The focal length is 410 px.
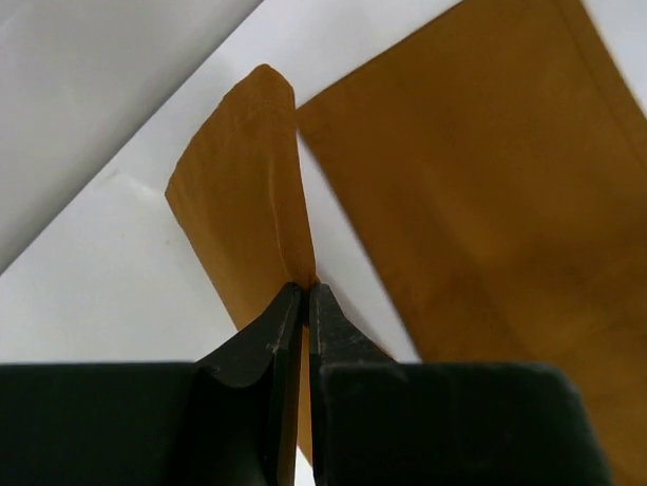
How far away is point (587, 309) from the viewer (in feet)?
0.795

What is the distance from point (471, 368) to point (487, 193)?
241 mm

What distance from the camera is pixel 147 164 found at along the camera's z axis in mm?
300

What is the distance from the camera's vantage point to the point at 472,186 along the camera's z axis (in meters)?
0.256

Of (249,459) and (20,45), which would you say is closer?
(249,459)

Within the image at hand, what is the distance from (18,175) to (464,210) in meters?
0.291

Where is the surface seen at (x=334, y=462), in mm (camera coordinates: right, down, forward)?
(1, 16, 30)

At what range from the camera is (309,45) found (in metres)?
0.269

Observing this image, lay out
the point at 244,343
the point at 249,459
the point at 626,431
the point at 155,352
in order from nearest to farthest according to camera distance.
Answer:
the point at 249,459 < the point at 244,343 < the point at 626,431 < the point at 155,352

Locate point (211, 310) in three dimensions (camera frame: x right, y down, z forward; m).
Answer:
(-0.082, 0.049, 0.302)

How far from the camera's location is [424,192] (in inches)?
10.32

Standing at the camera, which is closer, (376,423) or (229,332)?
(376,423)

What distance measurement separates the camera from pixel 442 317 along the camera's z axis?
264 mm

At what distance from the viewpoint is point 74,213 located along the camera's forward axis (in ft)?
1.037

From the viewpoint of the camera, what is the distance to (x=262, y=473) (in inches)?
2.75

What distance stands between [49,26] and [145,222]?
134 millimetres

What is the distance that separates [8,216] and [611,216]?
0.401 meters

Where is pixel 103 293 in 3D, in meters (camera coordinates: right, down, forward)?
(-0.171, 0.039, 0.319)

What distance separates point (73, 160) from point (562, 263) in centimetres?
33.4

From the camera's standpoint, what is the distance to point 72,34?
0.217m

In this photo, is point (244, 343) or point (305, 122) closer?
point (244, 343)

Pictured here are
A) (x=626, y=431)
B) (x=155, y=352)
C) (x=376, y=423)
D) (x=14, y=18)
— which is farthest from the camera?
(x=155, y=352)

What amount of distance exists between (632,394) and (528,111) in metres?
0.177
